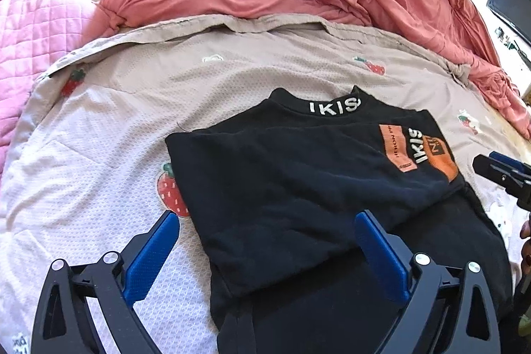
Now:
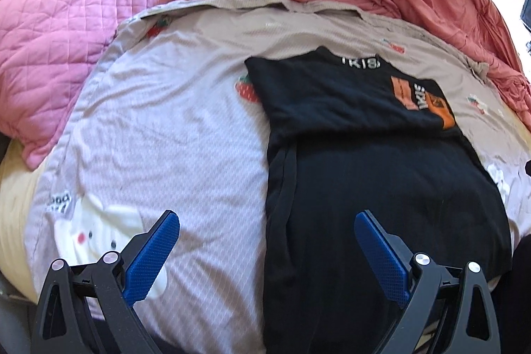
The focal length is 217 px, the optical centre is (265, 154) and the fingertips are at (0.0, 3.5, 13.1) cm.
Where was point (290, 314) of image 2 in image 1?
out of view
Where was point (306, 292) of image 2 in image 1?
out of view
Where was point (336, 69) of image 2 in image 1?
[302, 132]
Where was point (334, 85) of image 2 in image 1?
[301, 171]
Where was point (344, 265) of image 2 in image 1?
out of view
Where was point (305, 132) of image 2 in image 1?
[260, 287]
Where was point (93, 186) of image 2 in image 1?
out of view
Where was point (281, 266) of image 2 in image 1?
out of view
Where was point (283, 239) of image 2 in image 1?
out of view
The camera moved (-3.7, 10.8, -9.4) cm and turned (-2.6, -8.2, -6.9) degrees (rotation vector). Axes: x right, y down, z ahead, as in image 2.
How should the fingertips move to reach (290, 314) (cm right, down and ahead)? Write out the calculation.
In image 1: out of view, so can't triangulate
Estimated depth ≈ 13.4 cm
Right of the camera ≈ 2.0 cm
Down from the camera ≈ 12.4 cm
Offset = (right, down, depth) − fingertips = (2.0, 12.4, 13.4) − (0.0, 3.5, 13.1) = (2.0, 8.9, 0.3) cm
Would the fingertips close on that exact spot? no
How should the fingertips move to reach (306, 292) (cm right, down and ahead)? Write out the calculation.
In image 1: out of view, so can't triangulate
Estimated depth ≈ 14.2 cm
Right of the camera ≈ 3.2 cm
Down from the camera ≈ 10.8 cm
Offset = (right, down, depth) − fingertips = (3.2, 10.8, 14.2) − (0.0, 3.5, 13.1) = (3.2, 7.3, 1.1) cm
Would the fingertips close on that exact spot? no
